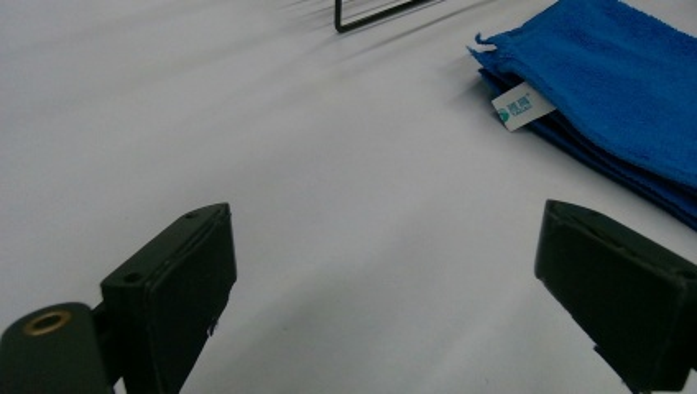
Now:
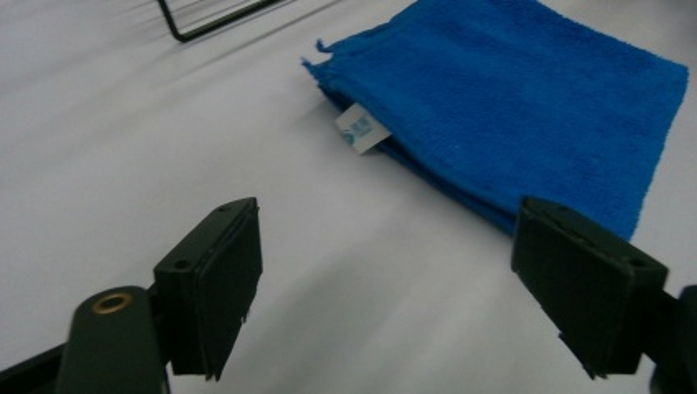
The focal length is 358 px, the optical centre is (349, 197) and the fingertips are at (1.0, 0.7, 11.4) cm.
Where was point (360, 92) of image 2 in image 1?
[530, 73]
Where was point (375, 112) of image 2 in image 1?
[543, 90]
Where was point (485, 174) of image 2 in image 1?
[640, 148]
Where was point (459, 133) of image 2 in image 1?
[603, 117]
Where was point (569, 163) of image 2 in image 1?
out of view
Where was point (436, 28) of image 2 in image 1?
[564, 34]
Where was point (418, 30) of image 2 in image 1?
[549, 34]
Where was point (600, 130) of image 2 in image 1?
out of view
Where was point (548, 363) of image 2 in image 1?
out of view
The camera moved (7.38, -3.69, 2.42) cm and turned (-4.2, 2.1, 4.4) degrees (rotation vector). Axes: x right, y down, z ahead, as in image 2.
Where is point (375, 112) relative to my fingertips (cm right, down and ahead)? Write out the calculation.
Same point in image 1: (543, 90)
Lens distortion: small
With the camera's turn undone = (543, 90) rotated by (4.2, -2.1, -4.4) degrees = (521, 49)
Shift in x = 521 - 375 = 146 px
Pixels from centre = 521 - 349 = 172 px
Depth = (focal length * move right - pixels from centre * move ahead) / shift = (358 * 7.38 - 172 * 2.42) / 146 = (2642.04 - 416.24) / 146 = 2225.8 / 146 = 15.2 cm
Right of the camera = (x - centre x) * depth / focal length = (375 - 349) * 15.2 / 358 = 1.1 cm
Down from the camera = (y - centre y) * depth / focal length = (112 - 197) * 15.2 / 358 = -3.6 cm
Offset = (right, down, depth) - fingertips = (1.1, -3.6, 15.2) - (1.0, 0.7, 11.4) = (0.1, -4.3, 3.8) cm
Between the fingers? no
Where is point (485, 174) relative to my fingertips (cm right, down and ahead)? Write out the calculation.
Same point in image 1: (640, 148)
Lens distortion: small
With the camera's turn undone = (640, 148) rotated by (4.2, -2.1, -4.4) degrees = (617, 101)
Shift in x = 617 - 485 = 132 px
Pixels from centre = 617 - 349 = 268 px
Depth = (focal length * move right - pixels from centre * move ahead) / shift = (358 * 7.38 - 268 * 2.42) / 132 = (2642.04 - 648.56) / 132 = 1993.48 / 132 = 15.1 cm
Right of the camera = (x - centre x) * depth / focal length = (485 - 349) * 15.1 / 358 = 5.7 cm
Down from the camera = (y - centre y) * depth / focal length = (174 - 197) * 15.1 / 358 = -1.0 cm
Offset = (right, down, depth) - fingertips = (5.7, -1.0, 15.1) - (1.0, 0.7, 11.4) = (4.7, -1.7, 3.7) cm
Between the fingers? no
